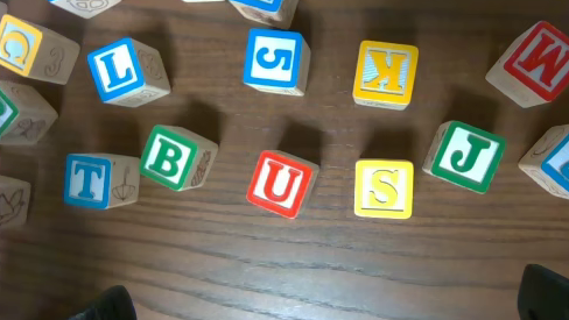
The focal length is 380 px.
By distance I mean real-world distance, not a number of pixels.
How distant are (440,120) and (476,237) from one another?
0.238 ft

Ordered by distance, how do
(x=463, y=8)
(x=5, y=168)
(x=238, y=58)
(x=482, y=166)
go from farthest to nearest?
(x=5, y=168) > (x=238, y=58) > (x=463, y=8) > (x=482, y=166)

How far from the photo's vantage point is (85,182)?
9.21 inches

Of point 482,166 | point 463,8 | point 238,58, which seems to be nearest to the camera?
point 482,166

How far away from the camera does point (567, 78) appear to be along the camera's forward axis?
0.172 m

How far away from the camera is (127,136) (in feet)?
0.855

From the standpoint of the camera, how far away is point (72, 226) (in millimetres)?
272

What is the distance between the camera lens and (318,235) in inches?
9.18

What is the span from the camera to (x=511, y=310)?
0.684ft

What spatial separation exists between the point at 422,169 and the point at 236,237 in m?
0.124

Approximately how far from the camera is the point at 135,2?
0.257 metres

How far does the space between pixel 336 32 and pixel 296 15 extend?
0.087ft

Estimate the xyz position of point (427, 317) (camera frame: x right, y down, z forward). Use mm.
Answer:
(87, 95, 219)

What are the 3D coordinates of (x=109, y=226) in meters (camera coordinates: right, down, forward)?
(-0.119, 0.046, 0.266)

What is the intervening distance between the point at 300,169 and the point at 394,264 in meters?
0.085

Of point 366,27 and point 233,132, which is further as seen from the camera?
point 233,132

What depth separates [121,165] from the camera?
0.240 meters

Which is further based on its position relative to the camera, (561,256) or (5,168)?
(5,168)

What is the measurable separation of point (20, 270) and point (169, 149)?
0.536 feet

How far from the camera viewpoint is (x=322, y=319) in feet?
0.768

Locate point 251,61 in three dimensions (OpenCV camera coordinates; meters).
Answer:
(-0.017, -0.054, 0.209)

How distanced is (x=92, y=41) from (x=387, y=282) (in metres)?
0.248
